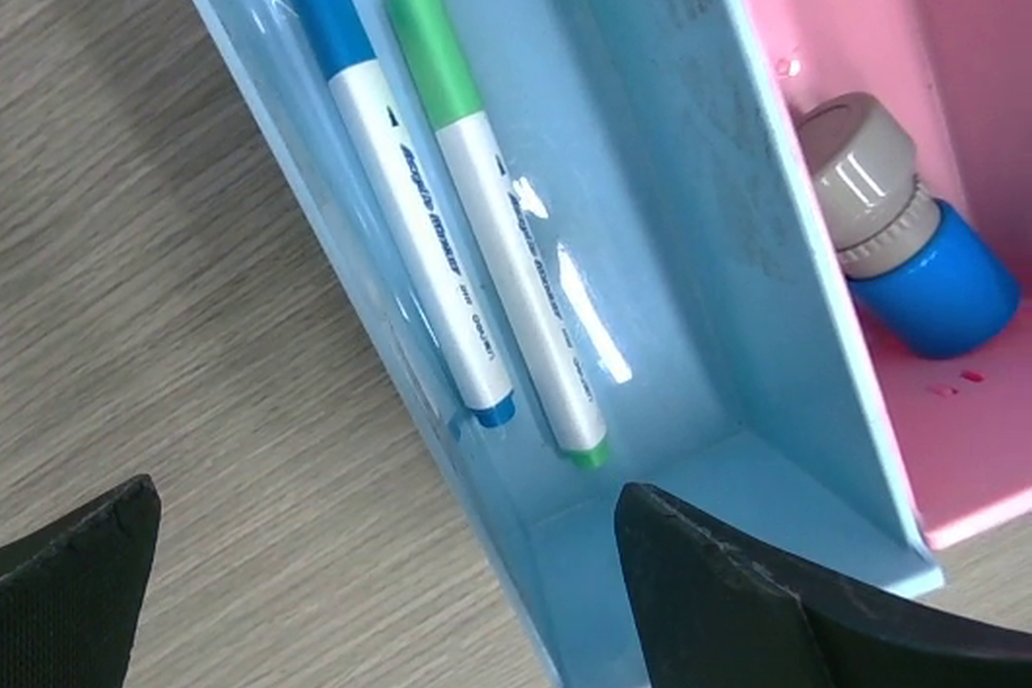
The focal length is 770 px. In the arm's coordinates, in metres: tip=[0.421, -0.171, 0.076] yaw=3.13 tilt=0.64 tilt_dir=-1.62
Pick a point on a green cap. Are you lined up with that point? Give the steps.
Green cap: at (436, 53)
Going straight down, the gripper lands at: (390, 418)
Offset right in the image ~ 0.011 m
Offset up in the image ~ 0.089 m
Image right, in the arm's axes = (cos(yaw), sin(yaw)) = (cos(3.13), sin(3.13)) = (-1.000, 0.012)
Image up, in the arm's axes = (-sin(yaw), cos(yaw)) = (-0.012, -1.000)
Move = offset right * image right + offset up * image up = 0.011 * (-1.000, 0.012) + 0.089 * (-0.012, -1.000) = (-0.012, -0.089) m
New position = tip + move = (0.421, -0.171) + (-0.012, -0.089) = (0.409, -0.260) m
Distance to move = sqrt((-0.012)**2 + (-0.089)**2) = 0.090 m
Lined up (within 0.02 m)? 0.090 >= 0.02, so no
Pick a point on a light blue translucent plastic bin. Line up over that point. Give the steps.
Light blue translucent plastic bin: at (653, 243)
Going straight down, the gripper lands at: (390, 418)
Offset right in the image ~ 0.067 m
Offset up in the image ~ 0.046 m
Image right, in the arm's axes = (cos(yaw), sin(yaw)) = (cos(3.13), sin(3.13)) = (-1.000, 0.012)
Image up, in the arm's axes = (-sin(yaw), cos(yaw)) = (-0.012, -1.000)
Move = offset right * image right + offset up * image up = 0.067 * (-1.000, 0.012) + 0.046 * (-0.012, -1.000) = (-0.068, -0.045) m
New position = tip + move = (0.421, -0.171) + (-0.068, -0.045) = (0.353, -0.216) m
Distance to move = sqrt((-0.068)**2 + (-0.045)**2) = 0.082 m
Already lined up (within 0.02 m)? 0.082 >= 0.02, so no
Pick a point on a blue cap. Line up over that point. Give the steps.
Blue cap: at (323, 2)
Going straight down, the gripper lands at: (390, 418)
Offset right in the image ~ -0.014 m
Offset up in the image ~ 0.099 m
Image right, in the arm's axes = (cos(yaw), sin(yaw)) = (cos(3.13), sin(3.13)) = (-1.000, 0.012)
Image up, in the arm's axes = (-sin(yaw), cos(yaw)) = (-0.012, -1.000)
Move = offset right * image right + offset up * image up = -0.014 * (-1.000, 0.012) + 0.099 * (-0.012, -1.000) = (0.013, -0.099) m
New position = tip + move = (0.421, -0.171) + (0.013, -0.099) = (0.434, -0.270) m
Distance to move = sqrt(0.013**2 + (-0.099)**2) = 0.100 m
Already lined up (within 0.02 m)? 0.100 >= 0.02, so no
